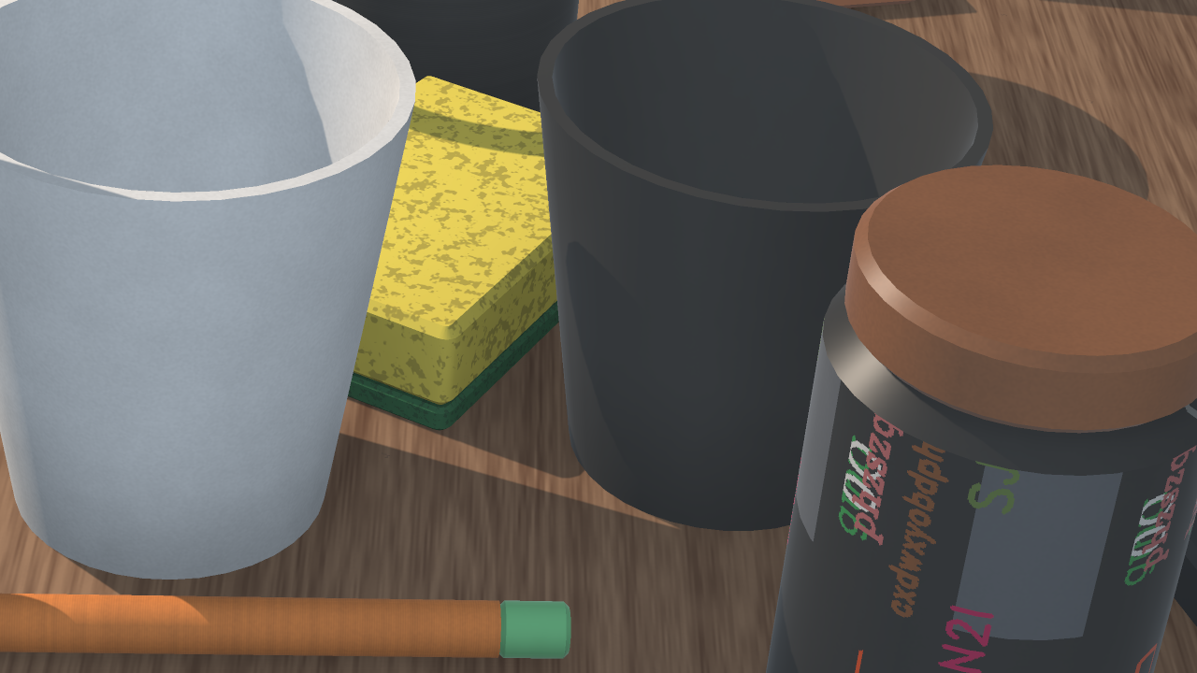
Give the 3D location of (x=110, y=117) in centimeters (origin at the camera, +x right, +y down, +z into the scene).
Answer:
(-9.8, -4.4, 55.0)

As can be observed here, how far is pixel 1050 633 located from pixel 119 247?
17.4 cm

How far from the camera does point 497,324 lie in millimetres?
588

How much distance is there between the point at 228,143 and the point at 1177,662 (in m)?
0.217

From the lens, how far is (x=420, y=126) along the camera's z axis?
0.639 metres

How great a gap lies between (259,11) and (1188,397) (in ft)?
0.675

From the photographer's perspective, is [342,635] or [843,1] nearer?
[342,635]

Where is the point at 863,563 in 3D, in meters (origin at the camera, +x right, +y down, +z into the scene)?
(0.045, 0.038, 0.460)

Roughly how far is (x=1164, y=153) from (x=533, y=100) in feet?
0.549

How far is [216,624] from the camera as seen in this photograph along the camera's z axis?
1.671 feet

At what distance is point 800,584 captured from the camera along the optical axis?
48.0 centimetres

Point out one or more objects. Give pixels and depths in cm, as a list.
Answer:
- cup [711,271]: 51.7 cm

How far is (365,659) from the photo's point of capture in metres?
0.519

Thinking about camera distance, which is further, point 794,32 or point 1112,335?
point 794,32

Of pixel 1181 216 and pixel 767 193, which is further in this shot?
pixel 1181 216

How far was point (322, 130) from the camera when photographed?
54.6 centimetres

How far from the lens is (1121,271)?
1.483 ft

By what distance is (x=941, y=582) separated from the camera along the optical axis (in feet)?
1.483
